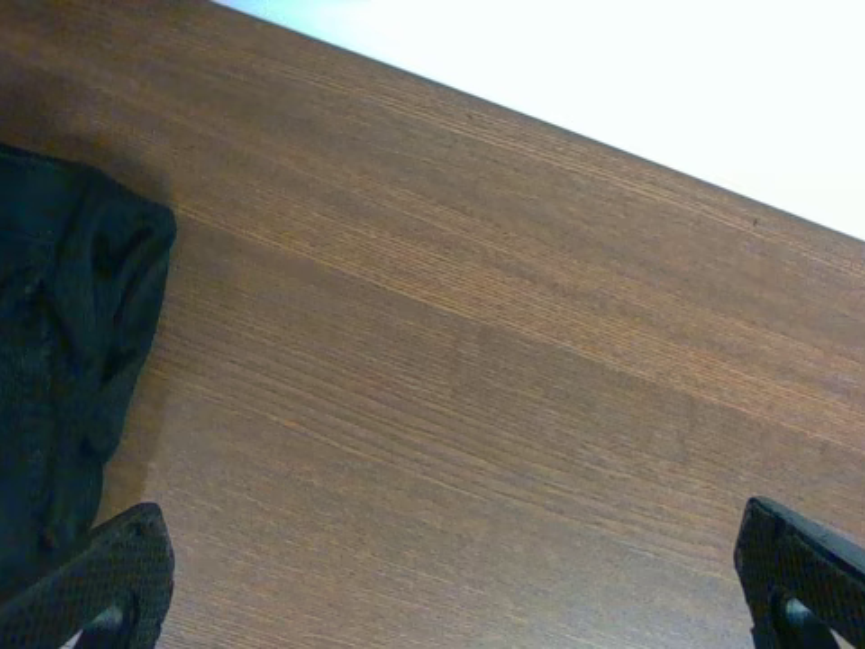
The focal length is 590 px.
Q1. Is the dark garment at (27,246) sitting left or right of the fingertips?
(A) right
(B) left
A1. B

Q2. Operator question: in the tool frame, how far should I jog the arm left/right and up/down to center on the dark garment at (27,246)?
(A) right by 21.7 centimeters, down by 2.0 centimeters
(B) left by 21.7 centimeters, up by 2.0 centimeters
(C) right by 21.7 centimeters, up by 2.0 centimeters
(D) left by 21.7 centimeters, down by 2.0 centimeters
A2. D

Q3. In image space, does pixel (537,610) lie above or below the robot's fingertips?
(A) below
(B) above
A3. A

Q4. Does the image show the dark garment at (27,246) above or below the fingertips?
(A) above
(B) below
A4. A

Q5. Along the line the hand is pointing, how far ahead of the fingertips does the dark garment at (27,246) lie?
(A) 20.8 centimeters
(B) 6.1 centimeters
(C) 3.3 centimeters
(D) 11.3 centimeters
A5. A

